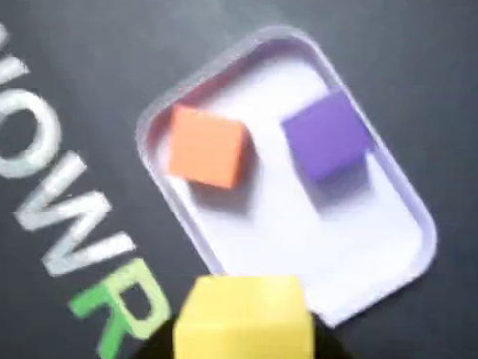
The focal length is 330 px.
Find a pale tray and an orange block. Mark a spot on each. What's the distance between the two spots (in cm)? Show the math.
Pale tray: at (334, 239), depth ≈ 13.5 cm
Orange block: at (206, 148), depth ≈ 11.5 cm
Gap across the image ≈ 5.9 cm
Depth gap = 13.5 − 11.5 = 2.0 cm
Total distance = √(gap across the image² + depth gap²) = √(5.9² + 2.0²) = 6.2 cm
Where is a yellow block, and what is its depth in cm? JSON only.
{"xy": [243, 331], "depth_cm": 7.6}
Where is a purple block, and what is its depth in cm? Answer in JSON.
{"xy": [328, 134], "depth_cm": 10.9}
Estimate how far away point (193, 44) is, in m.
0.138
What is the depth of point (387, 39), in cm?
13.3
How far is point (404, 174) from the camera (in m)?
0.134
